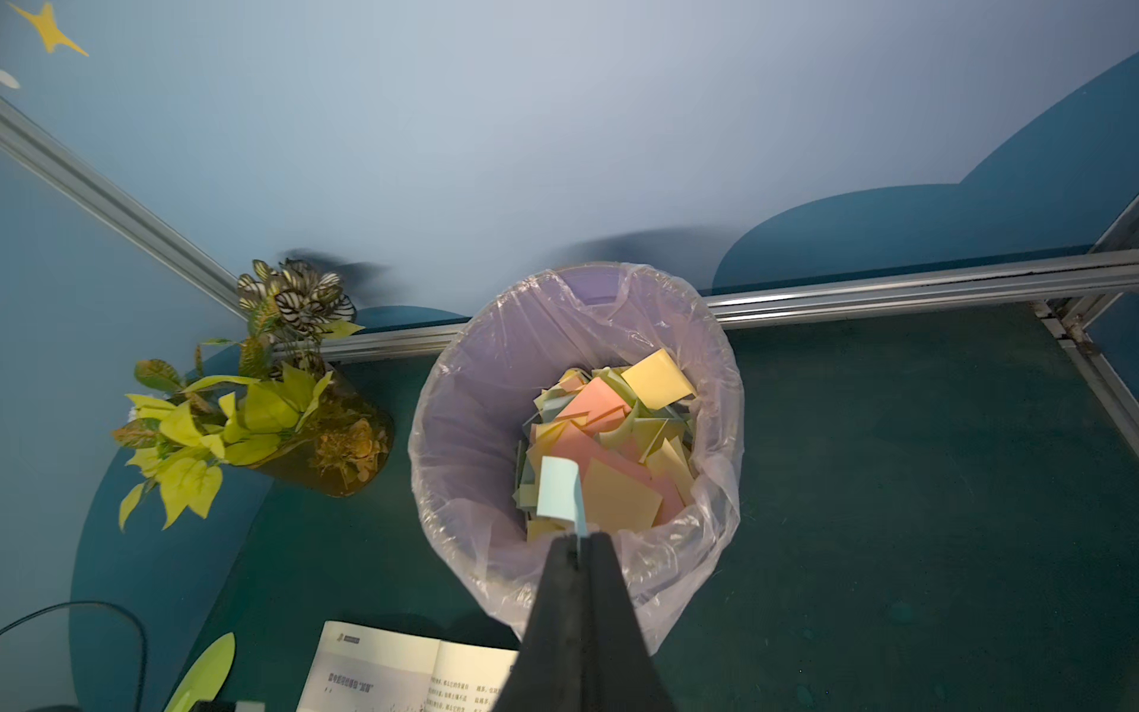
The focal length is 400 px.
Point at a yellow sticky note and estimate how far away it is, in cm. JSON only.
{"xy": [654, 379], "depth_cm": 40.6}
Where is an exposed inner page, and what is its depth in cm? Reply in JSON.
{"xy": [369, 671], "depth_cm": 47.9}
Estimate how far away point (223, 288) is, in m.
0.650
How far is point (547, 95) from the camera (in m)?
0.381
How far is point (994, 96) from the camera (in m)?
0.344
